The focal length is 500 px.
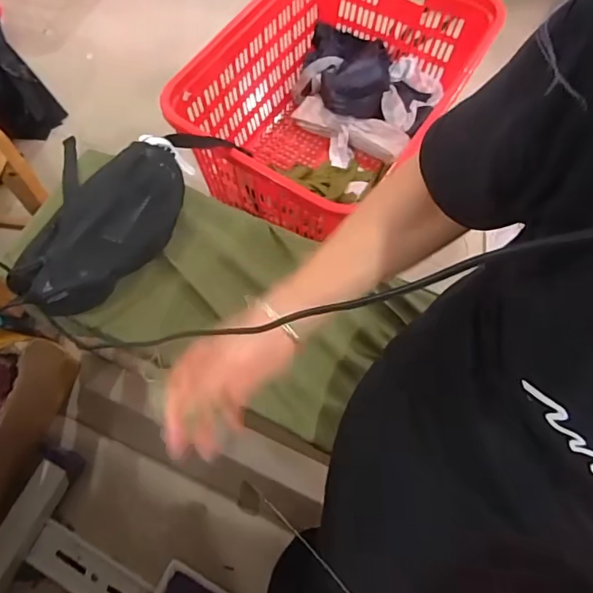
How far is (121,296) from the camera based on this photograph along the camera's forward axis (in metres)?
0.636

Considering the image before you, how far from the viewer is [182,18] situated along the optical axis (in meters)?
1.429

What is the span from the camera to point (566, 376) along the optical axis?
0.251 metres

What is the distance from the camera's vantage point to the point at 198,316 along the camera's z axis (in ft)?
2.014

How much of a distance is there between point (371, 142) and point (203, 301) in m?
0.754

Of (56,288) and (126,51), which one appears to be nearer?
(56,288)

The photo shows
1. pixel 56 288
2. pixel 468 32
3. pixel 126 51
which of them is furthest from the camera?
pixel 126 51

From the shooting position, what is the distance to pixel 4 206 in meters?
0.998

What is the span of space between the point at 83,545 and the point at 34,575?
102 millimetres

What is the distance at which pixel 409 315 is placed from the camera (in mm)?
640

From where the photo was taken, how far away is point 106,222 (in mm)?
598

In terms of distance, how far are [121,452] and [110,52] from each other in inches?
43.38

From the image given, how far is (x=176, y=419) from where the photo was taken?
449 millimetres

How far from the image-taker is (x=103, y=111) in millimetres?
1268

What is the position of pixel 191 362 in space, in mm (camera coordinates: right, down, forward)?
(-97, 56, 459)

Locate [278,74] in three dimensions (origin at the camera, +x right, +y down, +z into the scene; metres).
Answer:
(-0.045, -0.569, 1.200)

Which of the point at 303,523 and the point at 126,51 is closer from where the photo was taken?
the point at 303,523

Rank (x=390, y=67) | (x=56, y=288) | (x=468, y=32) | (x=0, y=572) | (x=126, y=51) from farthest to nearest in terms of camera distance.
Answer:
(x=126, y=51) > (x=390, y=67) > (x=468, y=32) > (x=0, y=572) > (x=56, y=288)

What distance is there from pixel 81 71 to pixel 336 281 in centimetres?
124.0

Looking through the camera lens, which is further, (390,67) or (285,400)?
(390,67)

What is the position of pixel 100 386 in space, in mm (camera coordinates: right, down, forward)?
(-399, 175, 1016)

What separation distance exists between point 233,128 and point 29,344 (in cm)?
65.5

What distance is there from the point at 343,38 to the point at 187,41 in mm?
523
